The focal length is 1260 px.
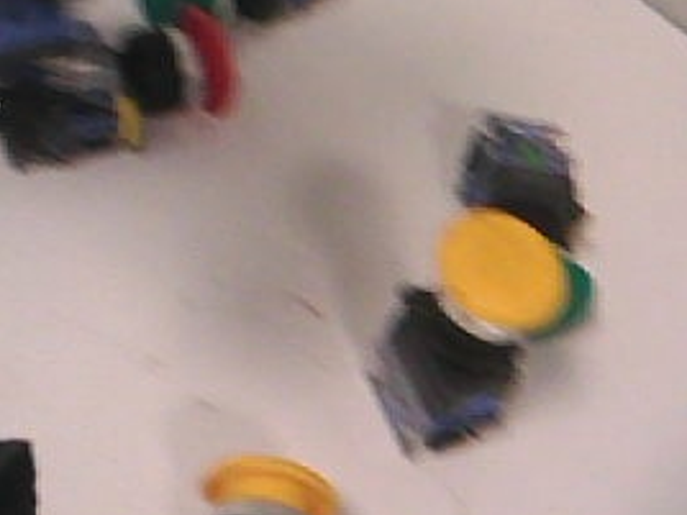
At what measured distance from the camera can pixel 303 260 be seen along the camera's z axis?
1.423 feet

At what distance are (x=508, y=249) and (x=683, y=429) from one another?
12.4 cm

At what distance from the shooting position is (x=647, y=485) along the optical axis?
41.7 centimetres

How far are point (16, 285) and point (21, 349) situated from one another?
0.02m

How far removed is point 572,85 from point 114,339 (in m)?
0.23

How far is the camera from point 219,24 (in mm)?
451

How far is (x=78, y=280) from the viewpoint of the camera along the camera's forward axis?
40.5 centimetres

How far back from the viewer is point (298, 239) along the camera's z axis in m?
0.44

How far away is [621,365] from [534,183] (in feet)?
0.24

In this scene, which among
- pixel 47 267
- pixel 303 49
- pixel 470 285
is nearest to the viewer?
pixel 470 285

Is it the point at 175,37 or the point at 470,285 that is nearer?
the point at 470,285

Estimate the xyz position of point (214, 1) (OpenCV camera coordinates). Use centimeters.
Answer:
(-4.6, -9.1, 45.3)

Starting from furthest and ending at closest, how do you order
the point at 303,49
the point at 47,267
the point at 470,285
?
the point at 303,49 > the point at 47,267 > the point at 470,285

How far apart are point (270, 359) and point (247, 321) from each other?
0.02 meters

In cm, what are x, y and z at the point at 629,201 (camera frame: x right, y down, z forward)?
(11.3, -2.2, 49.3)

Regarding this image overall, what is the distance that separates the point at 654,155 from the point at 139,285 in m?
0.23

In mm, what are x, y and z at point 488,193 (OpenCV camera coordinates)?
(51, -23, 441)

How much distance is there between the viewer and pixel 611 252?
0.47m

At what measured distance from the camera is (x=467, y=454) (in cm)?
40.6

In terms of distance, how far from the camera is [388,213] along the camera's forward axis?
0.46m

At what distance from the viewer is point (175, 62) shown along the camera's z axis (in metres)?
0.43
